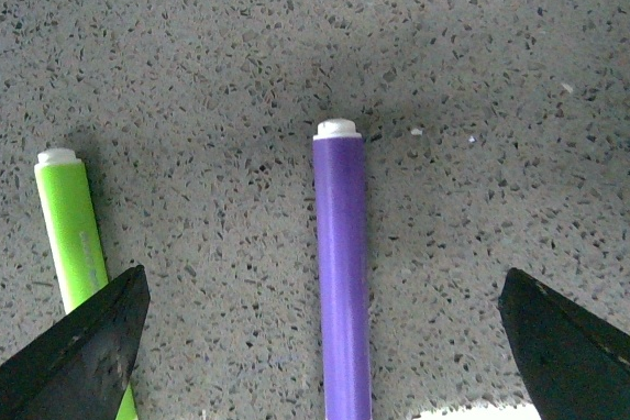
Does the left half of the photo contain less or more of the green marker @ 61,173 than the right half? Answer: More
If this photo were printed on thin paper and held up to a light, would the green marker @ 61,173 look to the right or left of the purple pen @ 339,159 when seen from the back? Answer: Right
